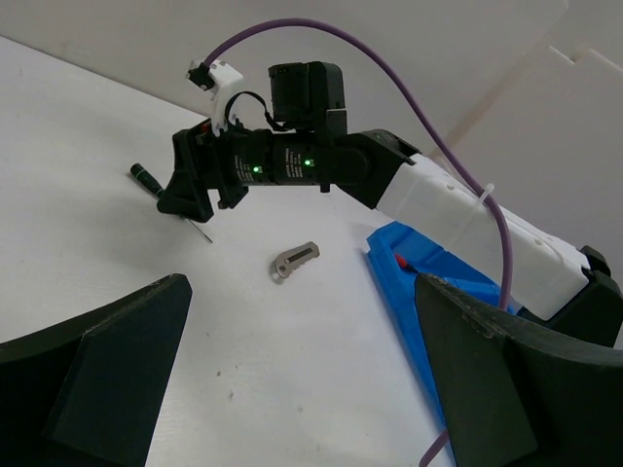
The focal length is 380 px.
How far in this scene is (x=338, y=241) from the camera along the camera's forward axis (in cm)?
71.5

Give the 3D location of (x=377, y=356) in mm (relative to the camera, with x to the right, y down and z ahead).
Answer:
(97, 180, 584)

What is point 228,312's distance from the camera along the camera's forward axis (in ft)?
1.545

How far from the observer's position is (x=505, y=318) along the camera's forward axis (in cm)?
9.6

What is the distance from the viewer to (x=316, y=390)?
0.479 m

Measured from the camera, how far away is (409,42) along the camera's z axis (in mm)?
711

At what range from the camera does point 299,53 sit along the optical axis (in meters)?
0.667

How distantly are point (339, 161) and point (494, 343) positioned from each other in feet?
0.905

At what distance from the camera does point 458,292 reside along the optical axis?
0.384ft

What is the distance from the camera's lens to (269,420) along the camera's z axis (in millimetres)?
415

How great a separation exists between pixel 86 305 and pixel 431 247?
0.658 meters

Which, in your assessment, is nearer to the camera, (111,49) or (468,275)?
(111,49)

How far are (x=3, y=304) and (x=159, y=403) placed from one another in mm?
304

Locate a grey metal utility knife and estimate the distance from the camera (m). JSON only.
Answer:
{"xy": [295, 261], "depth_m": 0.592}

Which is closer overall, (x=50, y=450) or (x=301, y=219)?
(x=50, y=450)

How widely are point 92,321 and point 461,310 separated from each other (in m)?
0.097

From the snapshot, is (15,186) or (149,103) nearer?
(15,186)

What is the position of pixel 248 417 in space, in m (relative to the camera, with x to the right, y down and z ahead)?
(-0.070, 0.190, 0.403)
